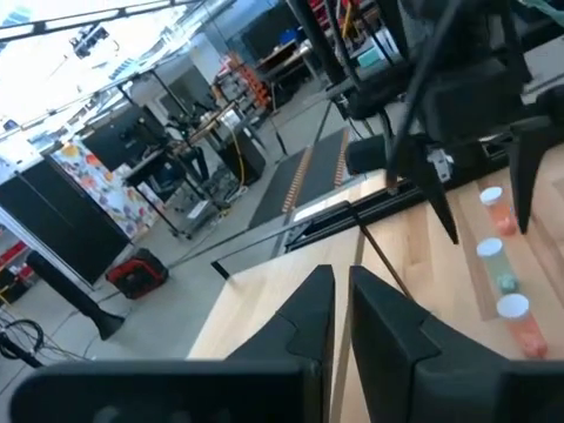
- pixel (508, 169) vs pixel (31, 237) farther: Pixel (31, 237)
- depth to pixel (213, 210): 14.8 feet
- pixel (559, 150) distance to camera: 1.7 feet
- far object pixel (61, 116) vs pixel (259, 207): Pixel (61, 116)
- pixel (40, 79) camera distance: 15.7 feet
